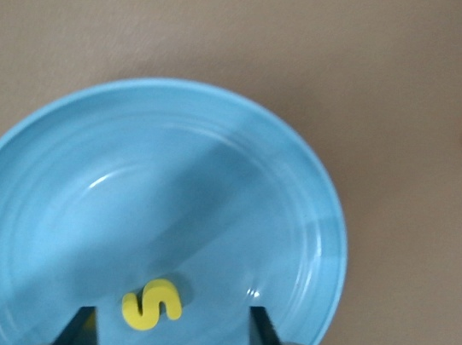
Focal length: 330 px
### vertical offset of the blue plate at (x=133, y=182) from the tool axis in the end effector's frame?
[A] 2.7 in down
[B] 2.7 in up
B

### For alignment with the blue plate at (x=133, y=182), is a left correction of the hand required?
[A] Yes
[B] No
A

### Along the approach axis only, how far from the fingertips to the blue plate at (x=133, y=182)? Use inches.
0.4 in

